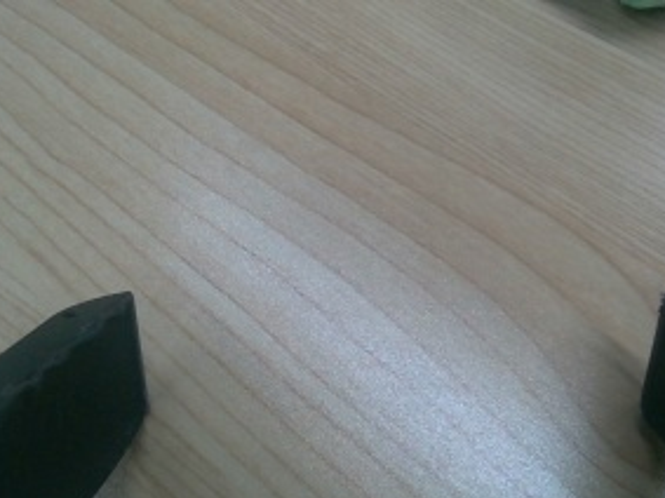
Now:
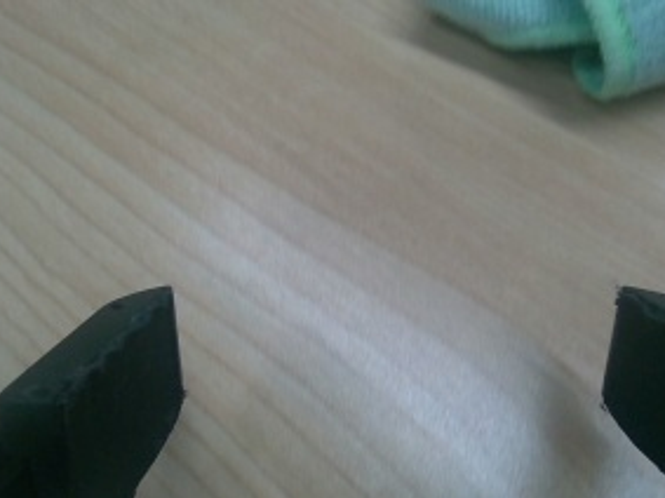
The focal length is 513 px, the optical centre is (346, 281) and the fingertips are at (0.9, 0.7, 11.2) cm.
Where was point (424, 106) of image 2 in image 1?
[458, 14]
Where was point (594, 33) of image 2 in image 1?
out of view
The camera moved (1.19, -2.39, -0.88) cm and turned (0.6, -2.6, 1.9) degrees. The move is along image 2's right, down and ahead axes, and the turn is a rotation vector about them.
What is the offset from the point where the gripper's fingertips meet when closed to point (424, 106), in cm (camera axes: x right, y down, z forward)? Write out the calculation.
Match in image 1: (458, 14)
Lens distortion: small
Corrected for the turn = (458, 14) rotated by (-0.6, 2.6, -1.9) degrees = (473, 14)
Parallax in y = 14 − 106 = -92 px
Pixels from centre = 14 − 281 = -267 px
Depth = (focal length × move down − pixels from centre × move ahead) ÷ parallax = (513 × (-2.39) − (-267) × (-0.88)) ÷ (-92) = (-1226.07 − 234.96) ÷ (-92) = -1461.03 ÷ (-92) = 15.9 cm
Right of the camera = (x − centre x) × depth ÷ focal length = (424 − 346) × 15.9 ÷ 513 = 2.4 cm
Down from the camera = (y − centre y) × depth ÷ focal length = (106 − 281) × 15.9 ÷ 513 = -5.4 cm
From the fingertips = (right, down, depth) − fingertips = (2.4, -5.4, 15.9) − (0.9, 0.7, 11.2) = (1.5, -6.1, 4.7) cm
Between the fingers? no
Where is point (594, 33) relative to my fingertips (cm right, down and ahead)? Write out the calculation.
Match in image 1: out of view, so can't triangulate
Depth by eye ≈ 13.7 cm
Right of the camera = (x − centre x) × depth ÷ focal length = (594 − 346) × 13.7 ÷ 513 = 6.6 cm
Down from the camera = (y − centre y) × depth ÷ focal length = (33 − 281) × 13.7 ÷ 513 = -6.6 cm
From the fingertips = (right, down, depth) − fingertips = (6.6, -6.6, 13.7) − (0.9, 0.7, 11.2) = (5.7, -7.3, 2.5) cm
Between the fingers? no
